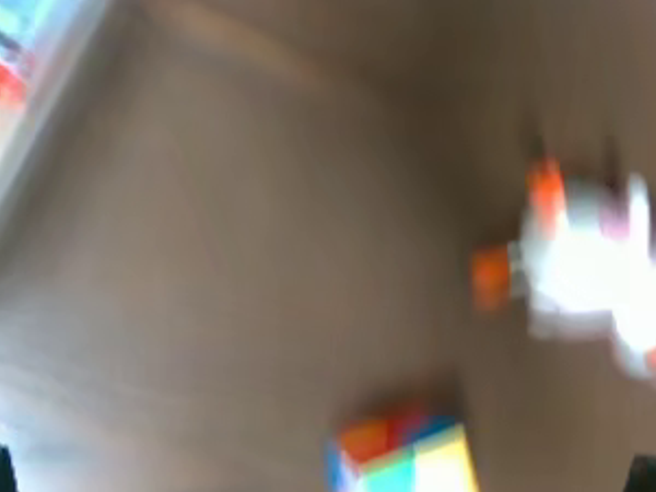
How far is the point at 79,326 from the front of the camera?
30.1 cm

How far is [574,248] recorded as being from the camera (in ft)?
1.063

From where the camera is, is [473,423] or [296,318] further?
[473,423]

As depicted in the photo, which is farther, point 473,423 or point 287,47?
point 473,423

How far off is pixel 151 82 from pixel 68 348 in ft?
0.394

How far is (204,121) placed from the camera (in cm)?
31.3

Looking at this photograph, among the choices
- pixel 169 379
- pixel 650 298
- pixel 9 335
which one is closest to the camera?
pixel 9 335

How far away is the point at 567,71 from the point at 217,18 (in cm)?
18.1

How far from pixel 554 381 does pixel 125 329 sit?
221 millimetres

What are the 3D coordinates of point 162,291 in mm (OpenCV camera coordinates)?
(-73, 20, 311)

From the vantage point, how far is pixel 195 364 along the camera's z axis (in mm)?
317

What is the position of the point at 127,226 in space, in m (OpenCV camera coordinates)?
(-0.087, -0.008, 0.305)

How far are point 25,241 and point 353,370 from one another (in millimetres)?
159

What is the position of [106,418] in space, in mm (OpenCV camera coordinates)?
(-97, 75, 307)

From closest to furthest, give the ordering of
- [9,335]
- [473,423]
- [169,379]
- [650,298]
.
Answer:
[9,335] < [169,379] < [650,298] < [473,423]

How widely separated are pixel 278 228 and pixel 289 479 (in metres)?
0.119

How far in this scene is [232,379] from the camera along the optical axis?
0.323 meters

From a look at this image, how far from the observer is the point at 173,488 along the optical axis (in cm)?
31.7

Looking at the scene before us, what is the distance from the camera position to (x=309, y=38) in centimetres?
32.6

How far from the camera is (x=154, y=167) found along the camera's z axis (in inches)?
12.11

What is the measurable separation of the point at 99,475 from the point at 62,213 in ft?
0.379

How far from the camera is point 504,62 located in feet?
1.171

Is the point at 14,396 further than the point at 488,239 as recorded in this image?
No
